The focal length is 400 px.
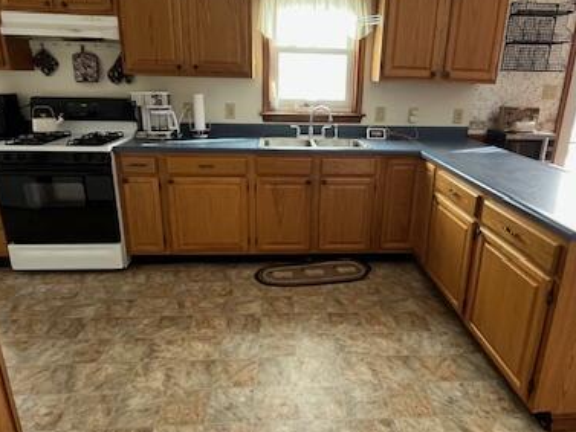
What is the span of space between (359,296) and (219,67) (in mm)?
1939

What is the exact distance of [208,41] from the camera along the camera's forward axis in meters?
2.90

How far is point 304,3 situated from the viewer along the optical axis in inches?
120

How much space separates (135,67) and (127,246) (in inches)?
51.9

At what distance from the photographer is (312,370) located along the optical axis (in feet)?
6.84

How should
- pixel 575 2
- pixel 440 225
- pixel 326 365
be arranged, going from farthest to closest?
pixel 575 2
pixel 440 225
pixel 326 365

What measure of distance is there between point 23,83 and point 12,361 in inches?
87.0

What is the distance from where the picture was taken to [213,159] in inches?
114

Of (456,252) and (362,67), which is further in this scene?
(362,67)

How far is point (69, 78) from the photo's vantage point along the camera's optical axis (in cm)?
327

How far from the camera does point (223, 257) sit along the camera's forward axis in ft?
10.7

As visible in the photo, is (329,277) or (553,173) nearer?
(553,173)

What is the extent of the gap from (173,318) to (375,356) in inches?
48.2

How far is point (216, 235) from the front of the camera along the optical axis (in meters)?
3.08

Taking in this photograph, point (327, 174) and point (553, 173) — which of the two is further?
point (327, 174)

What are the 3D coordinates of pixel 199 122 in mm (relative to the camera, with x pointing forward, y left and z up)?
(3207, 693, 747)

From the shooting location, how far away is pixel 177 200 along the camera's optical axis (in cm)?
300

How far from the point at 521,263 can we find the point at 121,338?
2.11 meters

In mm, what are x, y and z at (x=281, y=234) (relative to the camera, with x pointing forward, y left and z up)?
(3090, 37, -133)

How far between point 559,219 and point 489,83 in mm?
2005

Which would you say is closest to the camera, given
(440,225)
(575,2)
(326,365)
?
(326,365)

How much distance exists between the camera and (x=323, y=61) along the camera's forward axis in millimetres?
3298

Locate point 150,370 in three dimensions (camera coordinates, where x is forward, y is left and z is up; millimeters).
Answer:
(2103, 684, -770)
